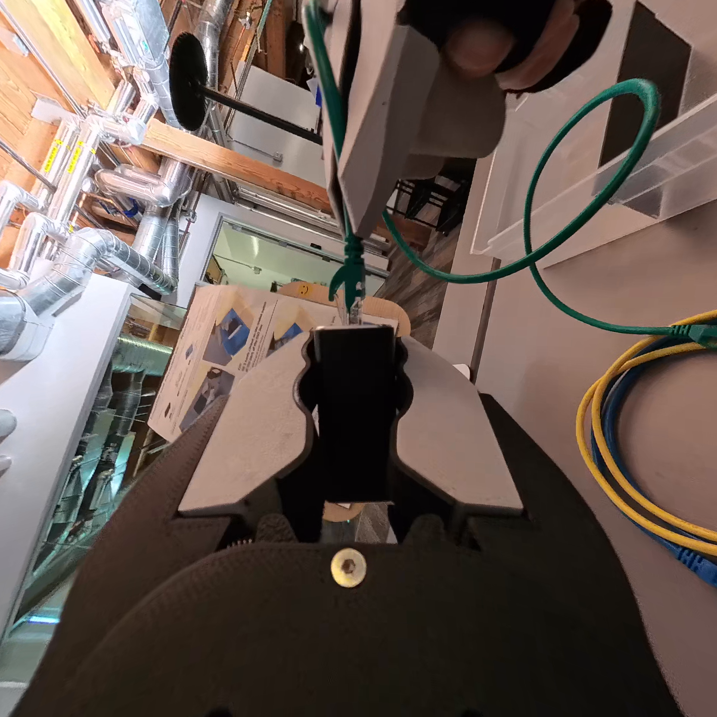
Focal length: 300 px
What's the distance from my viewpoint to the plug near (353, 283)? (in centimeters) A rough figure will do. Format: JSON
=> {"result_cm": 12}
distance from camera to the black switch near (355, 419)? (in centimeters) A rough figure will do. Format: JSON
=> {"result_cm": 10}
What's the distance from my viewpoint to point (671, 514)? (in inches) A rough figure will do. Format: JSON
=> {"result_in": 8}
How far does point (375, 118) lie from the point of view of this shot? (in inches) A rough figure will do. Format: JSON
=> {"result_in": 4}
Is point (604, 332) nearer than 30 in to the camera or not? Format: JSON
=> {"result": true}
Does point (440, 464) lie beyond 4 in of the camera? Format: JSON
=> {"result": false}
